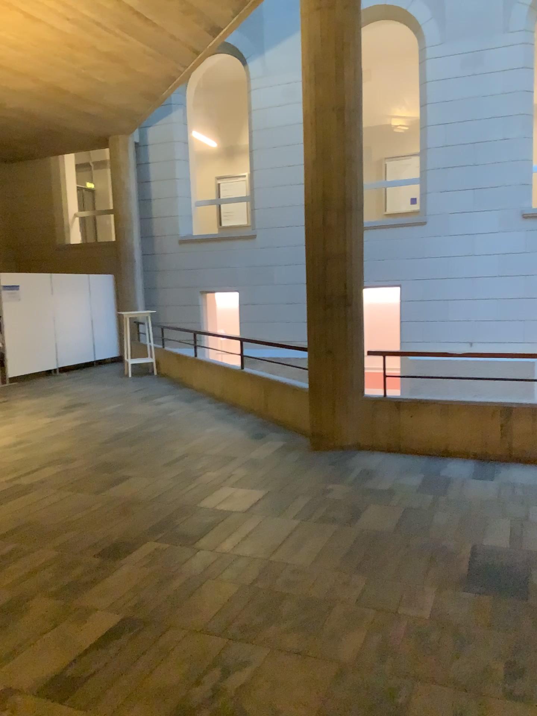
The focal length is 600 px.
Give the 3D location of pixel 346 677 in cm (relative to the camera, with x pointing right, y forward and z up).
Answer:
(31, 236, -129)

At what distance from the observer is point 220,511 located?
4113 mm

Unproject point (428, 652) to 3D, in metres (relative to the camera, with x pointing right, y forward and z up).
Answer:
(0.67, 2.49, -1.26)

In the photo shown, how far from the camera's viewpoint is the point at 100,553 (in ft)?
11.5

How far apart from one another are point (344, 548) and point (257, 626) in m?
0.92

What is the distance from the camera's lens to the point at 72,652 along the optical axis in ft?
8.43

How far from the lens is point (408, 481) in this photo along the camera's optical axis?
15.2ft

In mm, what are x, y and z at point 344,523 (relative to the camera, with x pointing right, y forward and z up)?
(495, 3848, -1117)

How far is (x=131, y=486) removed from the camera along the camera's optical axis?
4.67 metres

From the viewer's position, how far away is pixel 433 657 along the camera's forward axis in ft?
8.07

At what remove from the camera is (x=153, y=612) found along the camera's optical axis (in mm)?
2854

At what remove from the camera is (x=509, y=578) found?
3064 millimetres

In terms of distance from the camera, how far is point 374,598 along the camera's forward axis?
2.92 m

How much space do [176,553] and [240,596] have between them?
2.10 feet
